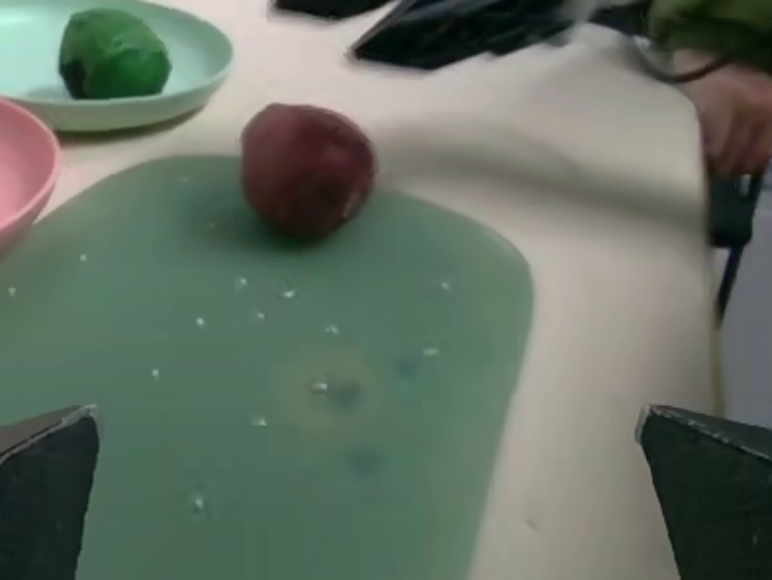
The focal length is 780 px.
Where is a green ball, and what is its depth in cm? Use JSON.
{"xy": [112, 57], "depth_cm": 39.5}
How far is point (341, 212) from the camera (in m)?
0.324
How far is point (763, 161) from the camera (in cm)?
65.6
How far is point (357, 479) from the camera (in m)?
0.239
